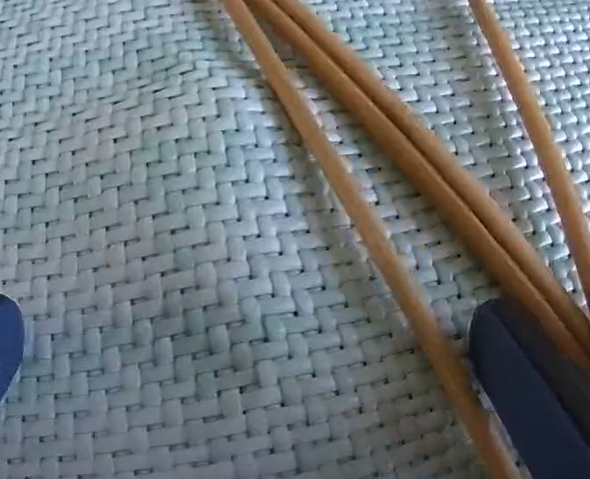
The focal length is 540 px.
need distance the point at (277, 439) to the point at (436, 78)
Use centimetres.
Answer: 11.0 cm
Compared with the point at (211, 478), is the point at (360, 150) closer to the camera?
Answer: no
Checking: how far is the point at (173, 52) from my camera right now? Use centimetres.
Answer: 14.8 cm
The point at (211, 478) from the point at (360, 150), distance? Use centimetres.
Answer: 8.7 cm
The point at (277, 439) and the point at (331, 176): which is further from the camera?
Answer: the point at (331, 176)
